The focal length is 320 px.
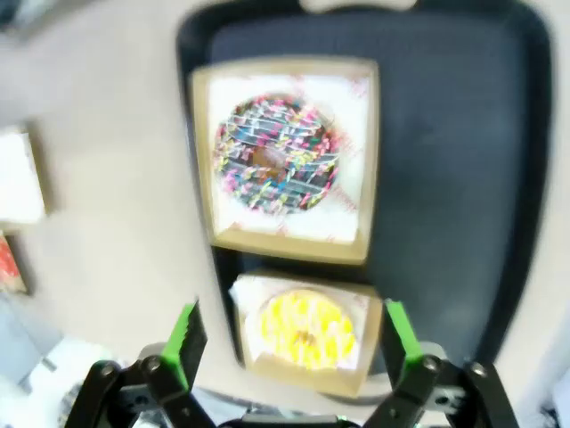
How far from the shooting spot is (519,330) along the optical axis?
0.877 ft

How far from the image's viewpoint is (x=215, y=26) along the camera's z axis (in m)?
0.224

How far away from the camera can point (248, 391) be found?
429mm

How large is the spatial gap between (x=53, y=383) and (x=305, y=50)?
0.921 metres

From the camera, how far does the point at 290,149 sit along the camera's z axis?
0.731 ft

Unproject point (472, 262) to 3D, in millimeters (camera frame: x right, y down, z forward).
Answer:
(164, 36, 252)

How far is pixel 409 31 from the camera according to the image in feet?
0.641

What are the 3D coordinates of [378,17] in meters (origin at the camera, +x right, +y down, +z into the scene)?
(0.067, -0.149, 0.197)

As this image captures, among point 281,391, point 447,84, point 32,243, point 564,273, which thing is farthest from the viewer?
point 32,243

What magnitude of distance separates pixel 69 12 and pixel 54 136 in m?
0.163

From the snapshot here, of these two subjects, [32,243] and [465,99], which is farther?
[32,243]

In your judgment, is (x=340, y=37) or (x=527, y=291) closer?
(x=340, y=37)

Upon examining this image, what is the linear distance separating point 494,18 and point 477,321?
0.271m

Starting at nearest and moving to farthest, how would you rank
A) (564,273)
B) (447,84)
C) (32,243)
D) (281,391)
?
1. (447,84)
2. (564,273)
3. (281,391)
4. (32,243)

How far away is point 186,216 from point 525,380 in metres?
0.450

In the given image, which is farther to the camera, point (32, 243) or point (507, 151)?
point (32, 243)

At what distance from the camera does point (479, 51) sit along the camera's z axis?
0.606 feet

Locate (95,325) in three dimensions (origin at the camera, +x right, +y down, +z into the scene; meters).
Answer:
(-0.346, 0.189, 0.496)

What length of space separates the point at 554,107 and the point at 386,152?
0.140m

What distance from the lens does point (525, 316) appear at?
0.259 m

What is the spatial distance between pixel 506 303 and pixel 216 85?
0.307 meters

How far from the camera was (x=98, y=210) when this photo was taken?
0.365 metres

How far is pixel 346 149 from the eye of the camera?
0.216 m
